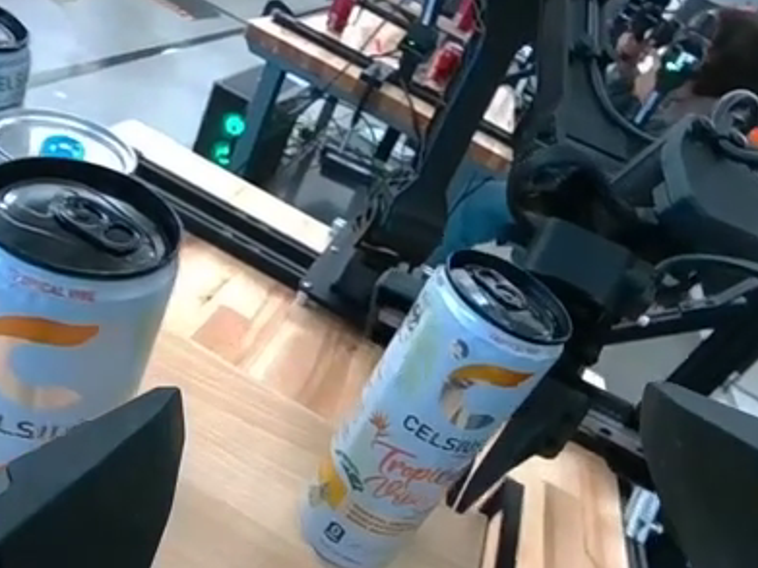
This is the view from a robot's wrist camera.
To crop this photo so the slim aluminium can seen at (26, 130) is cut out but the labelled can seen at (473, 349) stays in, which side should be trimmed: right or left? Left
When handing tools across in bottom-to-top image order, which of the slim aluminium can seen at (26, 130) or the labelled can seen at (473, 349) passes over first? The labelled can
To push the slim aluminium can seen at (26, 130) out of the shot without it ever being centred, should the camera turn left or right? Right
